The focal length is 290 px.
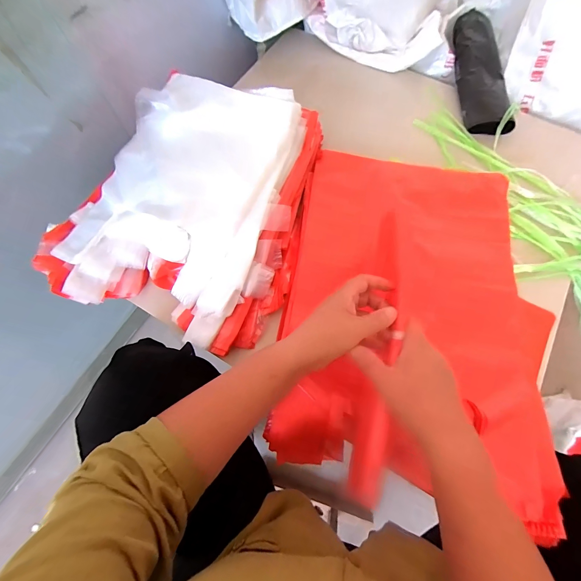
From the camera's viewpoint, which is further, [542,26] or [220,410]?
[542,26]

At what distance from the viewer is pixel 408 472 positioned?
30.5 centimetres

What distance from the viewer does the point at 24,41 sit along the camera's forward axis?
386 mm

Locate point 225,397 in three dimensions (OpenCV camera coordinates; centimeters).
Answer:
(-6.8, 11.3, 30.3)

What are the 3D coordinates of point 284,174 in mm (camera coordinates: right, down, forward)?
(-10, -193, 481)

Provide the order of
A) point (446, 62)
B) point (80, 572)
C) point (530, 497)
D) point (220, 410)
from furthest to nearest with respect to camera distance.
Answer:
1. point (446, 62)
2. point (530, 497)
3. point (220, 410)
4. point (80, 572)

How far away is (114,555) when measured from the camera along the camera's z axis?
22.0 cm

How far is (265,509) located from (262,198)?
0.441 m

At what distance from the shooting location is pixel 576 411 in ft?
2.082

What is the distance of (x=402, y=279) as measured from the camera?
0.467 metres

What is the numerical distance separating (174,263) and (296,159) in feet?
0.897

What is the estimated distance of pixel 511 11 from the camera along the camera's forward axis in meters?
0.639

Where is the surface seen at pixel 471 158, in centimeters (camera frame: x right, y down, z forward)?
(36.6, -26.7, 58.4)

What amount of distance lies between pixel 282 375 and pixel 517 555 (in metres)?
0.247

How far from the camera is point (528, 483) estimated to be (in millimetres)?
371

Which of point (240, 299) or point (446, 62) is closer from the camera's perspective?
point (240, 299)

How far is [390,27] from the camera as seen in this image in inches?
25.76

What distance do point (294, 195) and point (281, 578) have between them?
49.1cm

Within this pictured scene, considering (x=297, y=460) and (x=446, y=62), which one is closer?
(x=297, y=460)

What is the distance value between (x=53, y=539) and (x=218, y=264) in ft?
1.086

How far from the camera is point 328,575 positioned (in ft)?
0.925

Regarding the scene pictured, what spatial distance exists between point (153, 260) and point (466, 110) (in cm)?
70.3

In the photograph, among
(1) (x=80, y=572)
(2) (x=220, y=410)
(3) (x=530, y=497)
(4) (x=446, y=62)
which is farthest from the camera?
(4) (x=446, y=62)
